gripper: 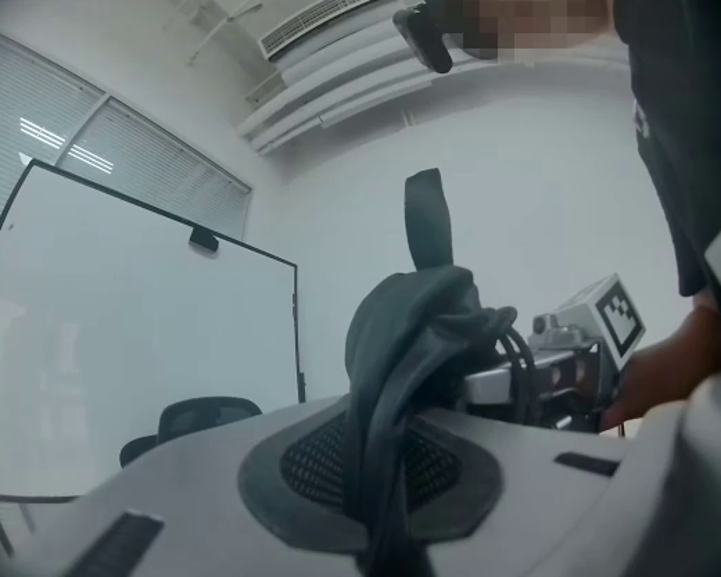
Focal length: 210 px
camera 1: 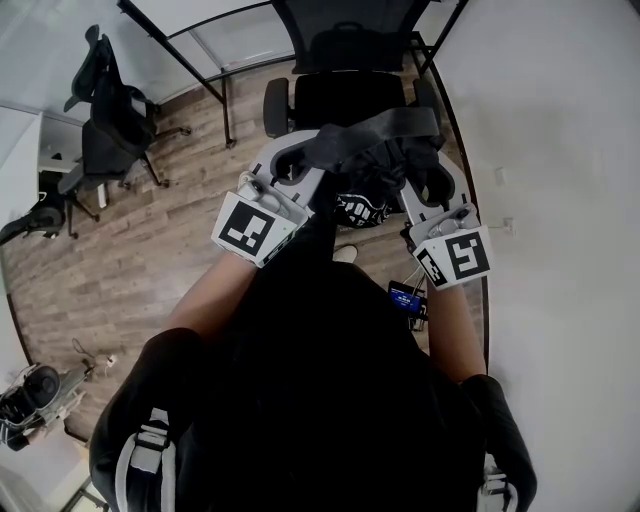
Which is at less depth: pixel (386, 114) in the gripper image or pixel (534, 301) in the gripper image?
Pixel (534, 301) in the gripper image
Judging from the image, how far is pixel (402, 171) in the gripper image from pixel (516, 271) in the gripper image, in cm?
84.9 cm
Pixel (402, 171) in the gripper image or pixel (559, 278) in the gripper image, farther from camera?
Pixel (402, 171) in the gripper image
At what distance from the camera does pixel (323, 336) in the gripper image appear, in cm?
112.0 cm
